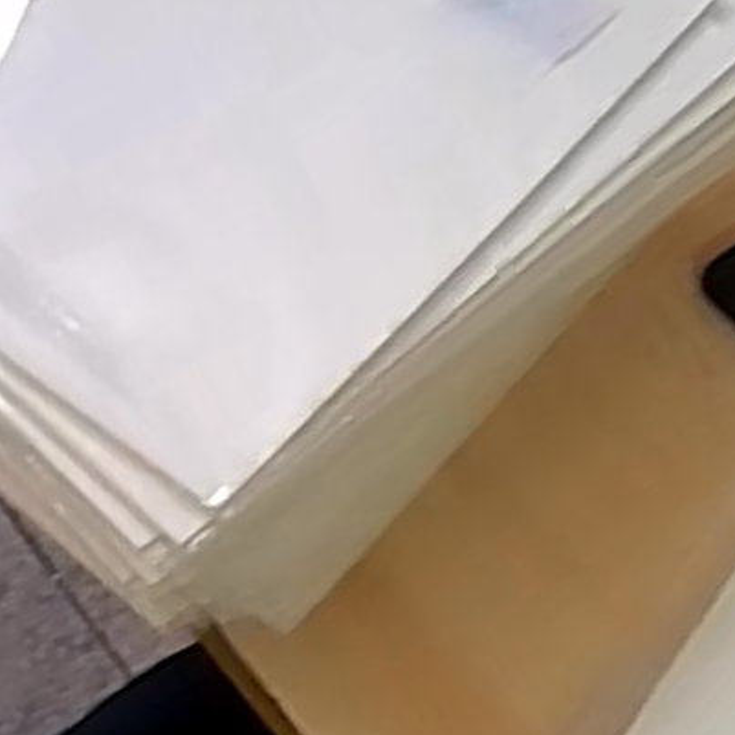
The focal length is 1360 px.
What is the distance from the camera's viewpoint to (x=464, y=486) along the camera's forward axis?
56.0 cm

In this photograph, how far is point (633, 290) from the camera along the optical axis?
57.8 centimetres

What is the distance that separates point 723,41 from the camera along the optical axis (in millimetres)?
525

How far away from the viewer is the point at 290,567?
47.0 cm

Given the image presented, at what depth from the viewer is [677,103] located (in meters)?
0.512

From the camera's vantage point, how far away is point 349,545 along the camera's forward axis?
1.622 ft

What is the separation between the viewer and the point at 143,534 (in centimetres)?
41.6

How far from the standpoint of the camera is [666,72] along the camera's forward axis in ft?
1.692

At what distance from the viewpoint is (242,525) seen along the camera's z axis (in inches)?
16.76
